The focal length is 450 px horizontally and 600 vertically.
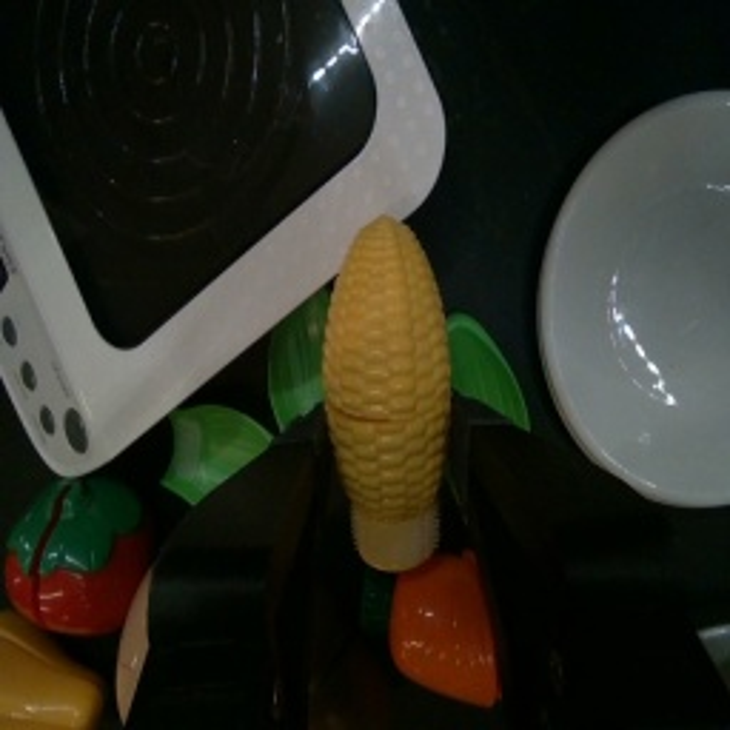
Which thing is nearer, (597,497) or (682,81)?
(597,497)

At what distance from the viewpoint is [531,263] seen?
0.170 meters

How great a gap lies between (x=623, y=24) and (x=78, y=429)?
0.761ft

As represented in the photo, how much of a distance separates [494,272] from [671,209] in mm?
63

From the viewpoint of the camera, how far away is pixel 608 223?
161 millimetres

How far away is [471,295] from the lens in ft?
0.572

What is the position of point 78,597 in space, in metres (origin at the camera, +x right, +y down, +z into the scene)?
(-0.107, 0.065, 0.164)

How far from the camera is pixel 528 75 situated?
0.553 feet

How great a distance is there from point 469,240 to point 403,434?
8.2 centimetres

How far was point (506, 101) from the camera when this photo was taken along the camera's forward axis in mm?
170

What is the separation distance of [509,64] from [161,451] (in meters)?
0.182

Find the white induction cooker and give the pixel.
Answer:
(172, 201)

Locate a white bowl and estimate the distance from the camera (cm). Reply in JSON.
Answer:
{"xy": [643, 286], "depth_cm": 16.3}

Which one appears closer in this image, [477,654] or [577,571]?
[577,571]

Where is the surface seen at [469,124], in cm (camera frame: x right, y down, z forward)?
(3.9, -6.9, 17.2)

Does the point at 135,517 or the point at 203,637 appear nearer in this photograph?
the point at 203,637

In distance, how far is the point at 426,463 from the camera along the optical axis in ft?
0.396

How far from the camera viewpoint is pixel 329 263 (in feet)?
0.495

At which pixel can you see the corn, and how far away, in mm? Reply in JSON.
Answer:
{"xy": [386, 372], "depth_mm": 113}

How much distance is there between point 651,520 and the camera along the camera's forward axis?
75 mm
